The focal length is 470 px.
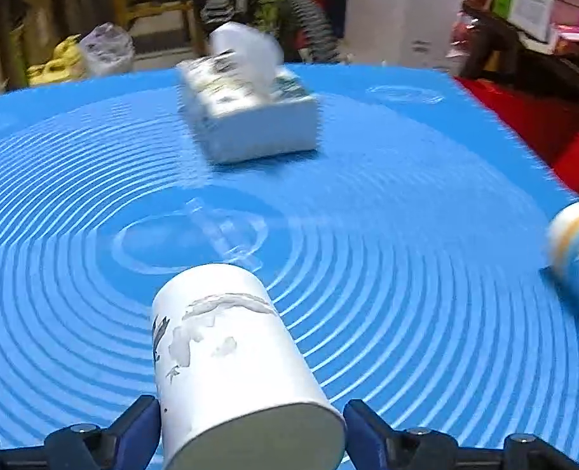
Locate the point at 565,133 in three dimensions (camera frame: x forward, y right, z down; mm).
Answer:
(894, 601, -238)

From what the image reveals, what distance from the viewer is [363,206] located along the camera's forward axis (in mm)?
332

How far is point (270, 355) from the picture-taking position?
5.29 inches

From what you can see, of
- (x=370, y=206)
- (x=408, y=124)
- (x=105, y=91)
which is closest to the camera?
(x=370, y=206)

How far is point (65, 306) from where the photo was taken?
24.5 cm

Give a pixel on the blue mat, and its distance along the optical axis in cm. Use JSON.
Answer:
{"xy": [381, 235], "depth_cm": 30.8}

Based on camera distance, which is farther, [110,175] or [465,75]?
[465,75]

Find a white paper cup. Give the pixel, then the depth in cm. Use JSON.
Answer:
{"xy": [235, 382], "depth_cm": 12.4}

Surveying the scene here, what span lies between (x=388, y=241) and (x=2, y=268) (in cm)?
25.2

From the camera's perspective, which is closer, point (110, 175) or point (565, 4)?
point (110, 175)

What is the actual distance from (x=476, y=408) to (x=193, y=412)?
15.3cm

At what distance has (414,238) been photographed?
1.014ft

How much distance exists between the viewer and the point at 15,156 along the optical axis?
0.38m

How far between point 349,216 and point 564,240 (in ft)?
0.48

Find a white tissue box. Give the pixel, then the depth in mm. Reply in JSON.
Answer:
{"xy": [251, 112], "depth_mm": 346}

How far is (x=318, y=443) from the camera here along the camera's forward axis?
125mm

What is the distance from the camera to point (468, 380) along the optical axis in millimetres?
222

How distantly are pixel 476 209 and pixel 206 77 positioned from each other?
0.790 feet

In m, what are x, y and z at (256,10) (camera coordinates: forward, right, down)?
(1.041, -0.069, -0.538)

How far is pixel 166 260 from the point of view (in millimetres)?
280
